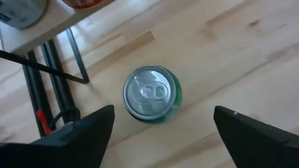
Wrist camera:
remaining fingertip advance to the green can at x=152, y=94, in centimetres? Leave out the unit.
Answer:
4.0
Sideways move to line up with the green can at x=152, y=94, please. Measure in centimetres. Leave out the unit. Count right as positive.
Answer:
-0.9
